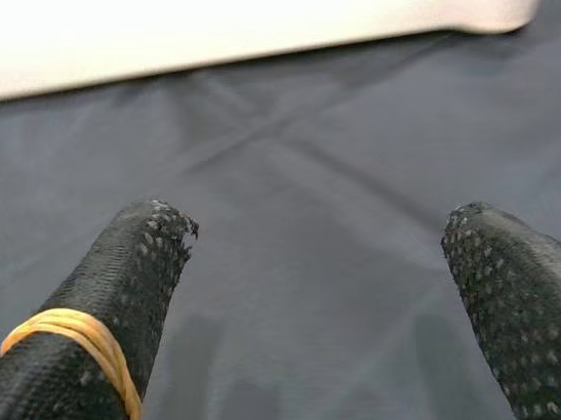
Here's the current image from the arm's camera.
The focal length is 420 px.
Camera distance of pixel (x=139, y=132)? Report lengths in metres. Depth: 0.224 metres.
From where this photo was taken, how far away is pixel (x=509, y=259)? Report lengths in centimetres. Maybe 7.6 centimetres.
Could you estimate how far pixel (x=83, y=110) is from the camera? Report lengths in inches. Pixel (x=83, y=110) sits about 9.2 inches away.
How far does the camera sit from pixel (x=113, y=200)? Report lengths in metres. Maybe 0.200 metres.
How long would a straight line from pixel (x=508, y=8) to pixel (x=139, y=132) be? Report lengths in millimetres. Around 213 millimetres.
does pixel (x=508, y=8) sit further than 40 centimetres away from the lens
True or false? False.
